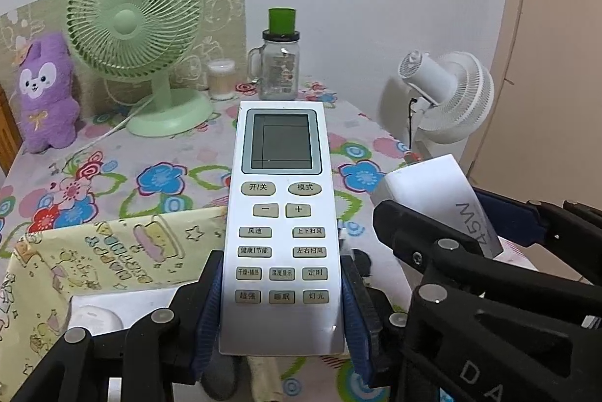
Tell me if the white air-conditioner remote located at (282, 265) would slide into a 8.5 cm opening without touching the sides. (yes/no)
Yes.
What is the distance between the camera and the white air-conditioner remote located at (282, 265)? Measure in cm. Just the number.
10.8
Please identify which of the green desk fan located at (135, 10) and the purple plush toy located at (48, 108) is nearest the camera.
green desk fan
